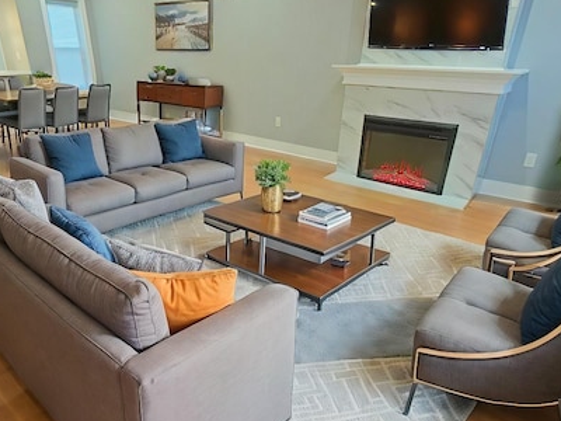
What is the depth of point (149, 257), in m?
1.54
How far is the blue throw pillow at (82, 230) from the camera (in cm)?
164.9
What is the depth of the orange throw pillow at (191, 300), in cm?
131.9
